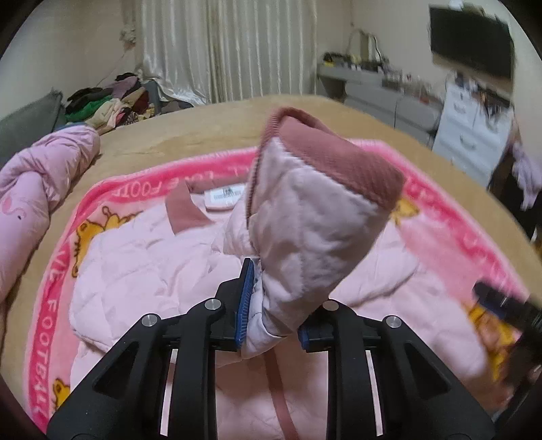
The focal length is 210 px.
What's the range from the camera to pixel x=150, y=179? Roughly is fine. Don't use digits. Answer: four hundred eighty-five millimetres
Estimate the distance between the camera and pixel x=94, y=232. Roughly is fine. Don't use digits. Answer: three hundred fifty-four millimetres
depth of pixel x=435, y=287
Roughly is fine. Don't use digits. Answer: two hundred fourteen millimetres
Are the camera and pixel x=126, y=245 less than 100 millimetres apart? Answer yes or no. Answer: no
